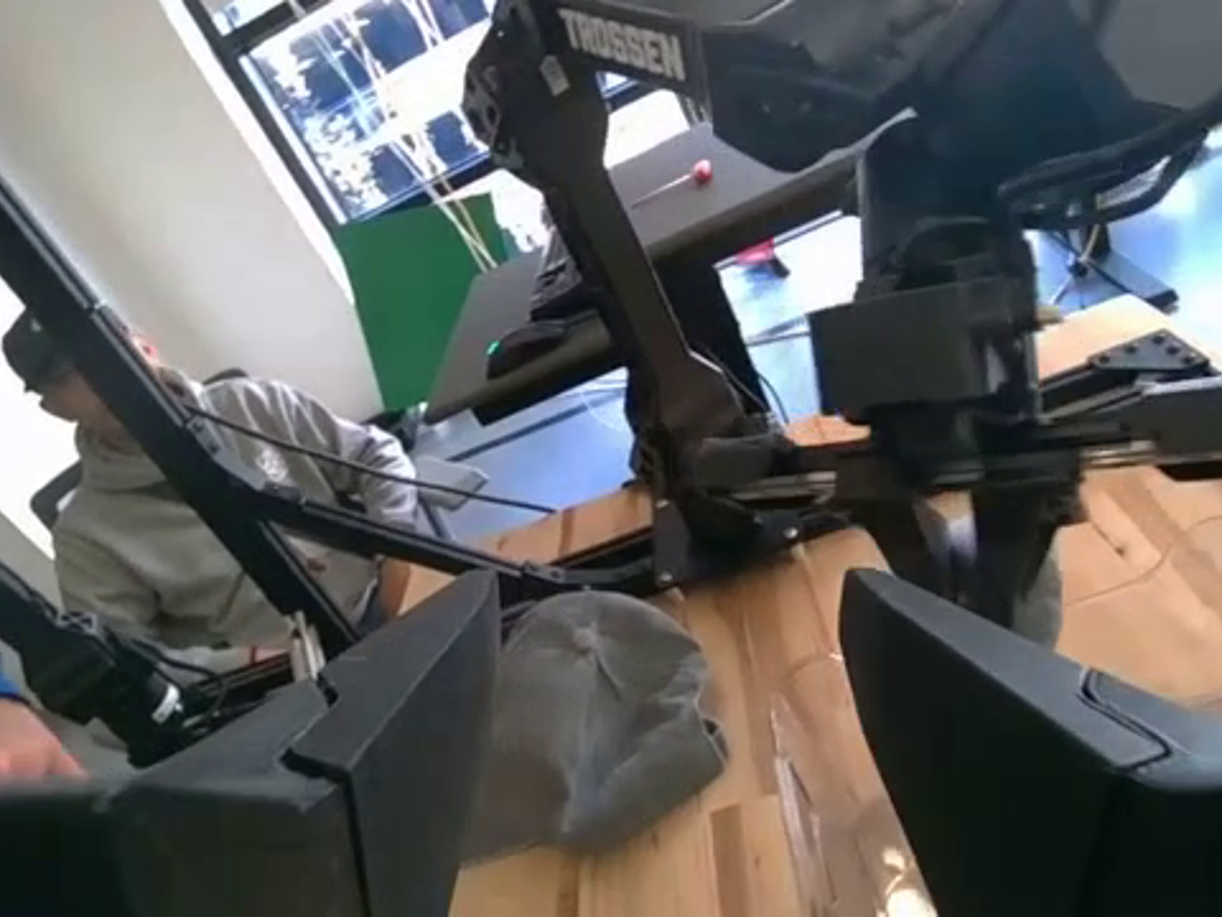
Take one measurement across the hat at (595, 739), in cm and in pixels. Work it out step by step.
True size ≈ 16.8 cm
Edges: (595, 594), (595, 849)
Apparent size = 849 - 594 = 255 px
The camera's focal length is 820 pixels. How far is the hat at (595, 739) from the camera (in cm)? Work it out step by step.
Depth = focal length * true size / apparent size = 820 * 16.8 / 255 = 54.0 cm
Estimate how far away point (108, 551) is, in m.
1.283
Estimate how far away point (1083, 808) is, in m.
0.062
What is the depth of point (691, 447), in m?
0.614
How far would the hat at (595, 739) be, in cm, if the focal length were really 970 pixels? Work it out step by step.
Depth = focal length * true size / apparent size = 970 * 16.8 / 255 = 63.9 cm
